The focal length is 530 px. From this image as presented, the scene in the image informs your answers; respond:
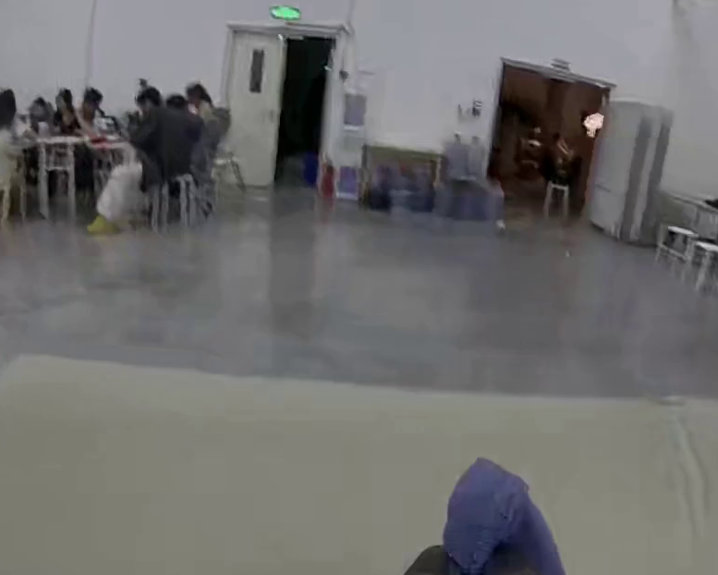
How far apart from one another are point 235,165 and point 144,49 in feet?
6.603

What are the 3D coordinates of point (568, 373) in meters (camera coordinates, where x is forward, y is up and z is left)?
(2.507, -0.442, -1.063)

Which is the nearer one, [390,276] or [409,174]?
[390,276]

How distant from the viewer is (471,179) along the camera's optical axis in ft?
20.071

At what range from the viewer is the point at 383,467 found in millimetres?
950

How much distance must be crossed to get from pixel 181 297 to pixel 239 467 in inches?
91.75

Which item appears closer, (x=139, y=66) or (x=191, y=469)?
(x=191, y=469)

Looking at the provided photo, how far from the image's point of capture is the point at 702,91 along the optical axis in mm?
6264

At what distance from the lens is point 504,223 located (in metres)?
6.289

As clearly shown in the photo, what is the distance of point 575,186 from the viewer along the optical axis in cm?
729.6

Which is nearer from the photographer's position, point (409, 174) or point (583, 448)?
point (583, 448)

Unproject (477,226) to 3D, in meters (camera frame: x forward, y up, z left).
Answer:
(5.842, 0.697, -1.328)

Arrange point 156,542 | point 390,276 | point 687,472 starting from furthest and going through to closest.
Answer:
point 390,276
point 687,472
point 156,542

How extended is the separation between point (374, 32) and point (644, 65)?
12.314 ft

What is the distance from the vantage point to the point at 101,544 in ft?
2.305

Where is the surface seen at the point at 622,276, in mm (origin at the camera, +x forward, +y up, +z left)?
(4498, 121, -2450)

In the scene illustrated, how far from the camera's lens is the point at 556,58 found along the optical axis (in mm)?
6245

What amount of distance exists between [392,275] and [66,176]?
3.610 m

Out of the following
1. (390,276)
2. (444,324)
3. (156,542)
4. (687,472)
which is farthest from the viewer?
(390,276)

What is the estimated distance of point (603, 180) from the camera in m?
6.385

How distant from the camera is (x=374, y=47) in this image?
6227mm

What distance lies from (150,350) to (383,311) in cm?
139.0

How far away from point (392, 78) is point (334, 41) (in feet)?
2.844
